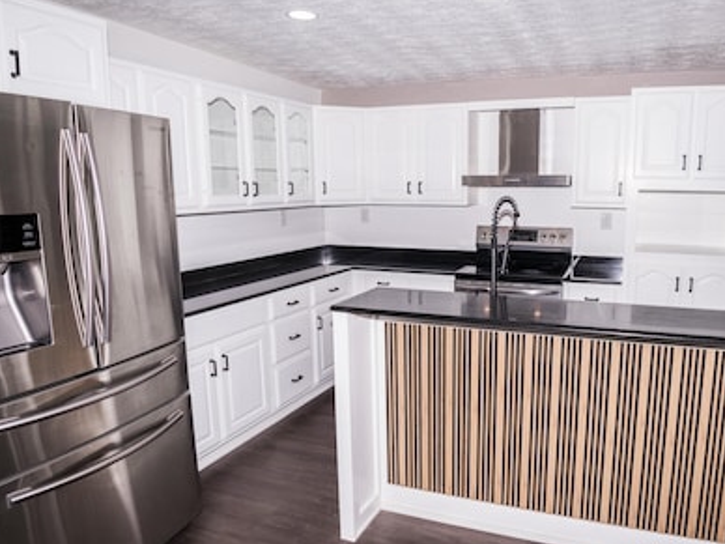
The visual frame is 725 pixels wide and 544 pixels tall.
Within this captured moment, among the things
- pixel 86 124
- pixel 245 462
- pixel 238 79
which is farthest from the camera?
pixel 238 79

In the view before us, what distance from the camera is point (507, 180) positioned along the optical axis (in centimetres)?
412

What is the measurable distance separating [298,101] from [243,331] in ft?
6.80

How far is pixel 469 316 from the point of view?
2231 millimetres

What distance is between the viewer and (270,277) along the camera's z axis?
4178 millimetres

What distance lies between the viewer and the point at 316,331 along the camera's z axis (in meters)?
4.23

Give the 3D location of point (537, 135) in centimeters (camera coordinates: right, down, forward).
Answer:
(138, -107, 413)

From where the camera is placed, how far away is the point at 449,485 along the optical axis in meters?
2.58

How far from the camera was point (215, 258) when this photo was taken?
412 cm

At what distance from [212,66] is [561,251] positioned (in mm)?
2983

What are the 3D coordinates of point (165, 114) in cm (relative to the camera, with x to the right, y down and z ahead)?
(-105, -86, 319)

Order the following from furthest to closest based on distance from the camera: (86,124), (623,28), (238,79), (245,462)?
1. (238,79)
2. (245,462)
3. (623,28)
4. (86,124)

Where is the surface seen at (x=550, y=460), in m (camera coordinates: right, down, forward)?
(0.85, 0.85, 2.34)

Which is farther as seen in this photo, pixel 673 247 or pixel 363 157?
pixel 363 157

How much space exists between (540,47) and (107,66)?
2331 mm

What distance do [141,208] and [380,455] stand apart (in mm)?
1576

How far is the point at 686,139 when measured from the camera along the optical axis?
354 centimetres

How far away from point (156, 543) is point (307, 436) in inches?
49.9

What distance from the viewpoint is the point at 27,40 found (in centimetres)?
241

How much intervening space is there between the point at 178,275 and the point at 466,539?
1806 mm

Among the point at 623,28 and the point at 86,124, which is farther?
the point at 623,28

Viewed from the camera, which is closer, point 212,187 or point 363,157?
point 212,187

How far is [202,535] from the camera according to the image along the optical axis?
8.86 feet
